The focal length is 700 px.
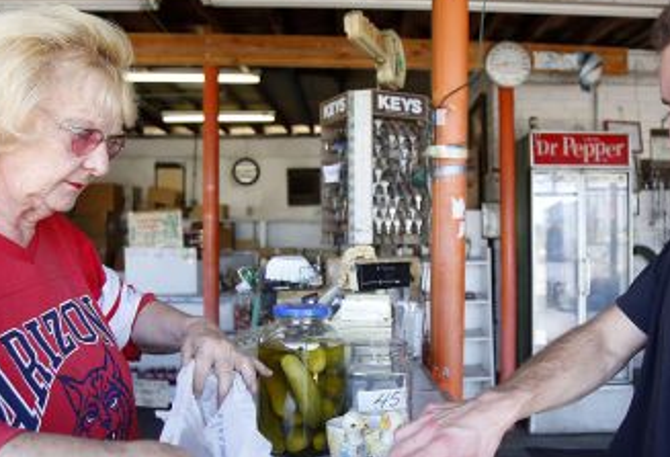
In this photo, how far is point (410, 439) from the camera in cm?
119

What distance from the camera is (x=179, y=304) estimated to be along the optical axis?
23.0ft

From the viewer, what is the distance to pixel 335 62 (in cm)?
684

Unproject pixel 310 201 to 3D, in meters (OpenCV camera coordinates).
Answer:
(-0.49, -0.57, 15.28)

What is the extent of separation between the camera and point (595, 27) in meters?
6.82

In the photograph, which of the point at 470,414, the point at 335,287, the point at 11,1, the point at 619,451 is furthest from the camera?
the point at 11,1

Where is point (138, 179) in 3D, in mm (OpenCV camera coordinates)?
(-4217, -1062, 15848)

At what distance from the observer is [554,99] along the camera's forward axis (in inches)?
303

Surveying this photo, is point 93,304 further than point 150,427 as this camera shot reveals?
No

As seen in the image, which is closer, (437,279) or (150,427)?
(437,279)

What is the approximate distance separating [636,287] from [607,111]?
6.70 meters

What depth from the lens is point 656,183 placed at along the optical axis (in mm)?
7323

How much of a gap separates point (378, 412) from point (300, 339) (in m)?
0.28

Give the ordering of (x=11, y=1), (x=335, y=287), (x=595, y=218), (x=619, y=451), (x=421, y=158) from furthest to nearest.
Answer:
(x=595, y=218)
(x=11, y=1)
(x=421, y=158)
(x=335, y=287)
(x=619, y=451)

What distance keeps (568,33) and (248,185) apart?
9472mm

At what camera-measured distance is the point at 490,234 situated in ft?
21.5

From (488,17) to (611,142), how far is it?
1.65 meters

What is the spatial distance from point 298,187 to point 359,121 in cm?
1258

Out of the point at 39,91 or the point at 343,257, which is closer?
the point at 39,91

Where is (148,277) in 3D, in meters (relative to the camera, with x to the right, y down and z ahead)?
(-1.74, 0.47, 6.90)

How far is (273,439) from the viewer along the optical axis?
165cm

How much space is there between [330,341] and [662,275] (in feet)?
2.58

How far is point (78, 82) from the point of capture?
142 centimetres
